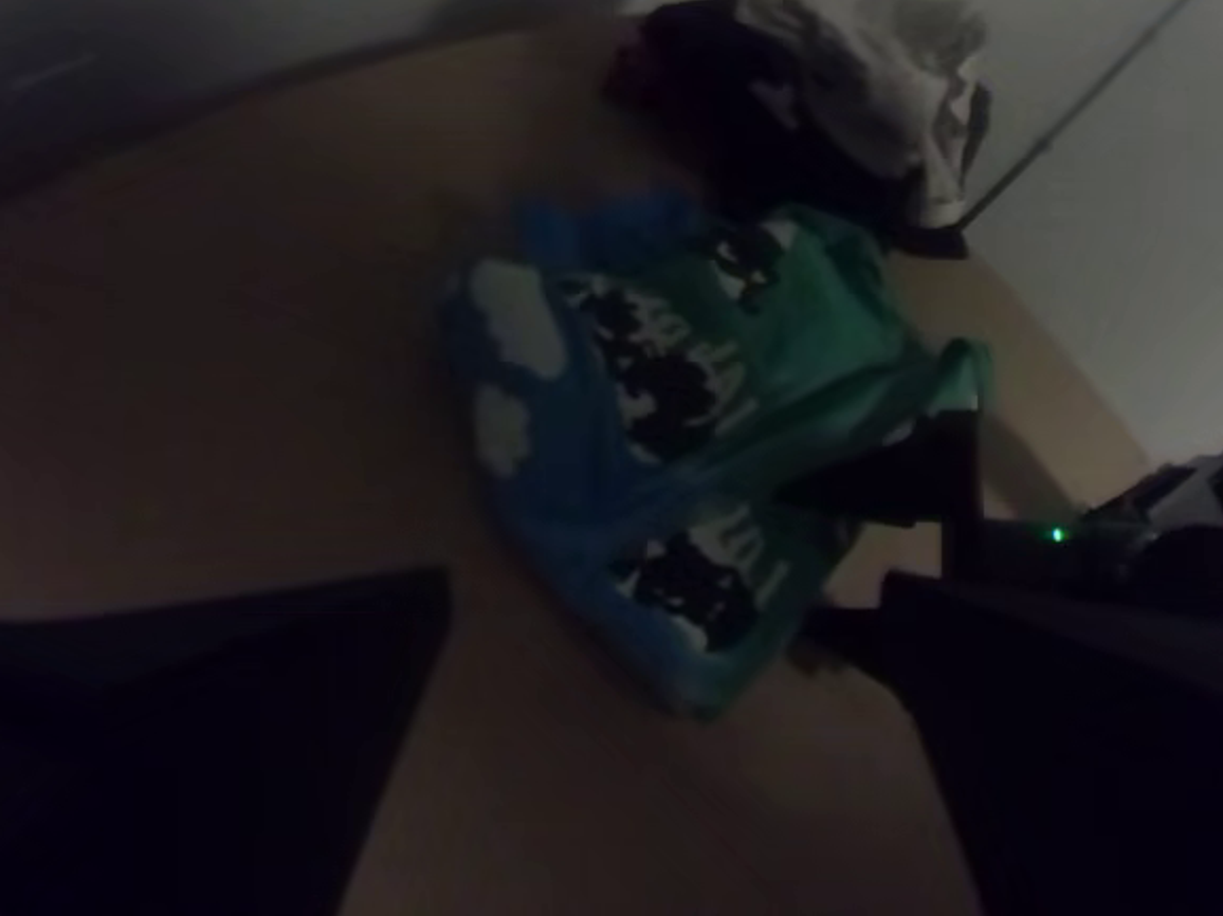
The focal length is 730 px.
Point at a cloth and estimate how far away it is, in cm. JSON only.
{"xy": [688, 358], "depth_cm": 39.0}
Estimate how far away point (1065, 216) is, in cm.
124.0
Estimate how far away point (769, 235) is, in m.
0.456
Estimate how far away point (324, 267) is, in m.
0.361
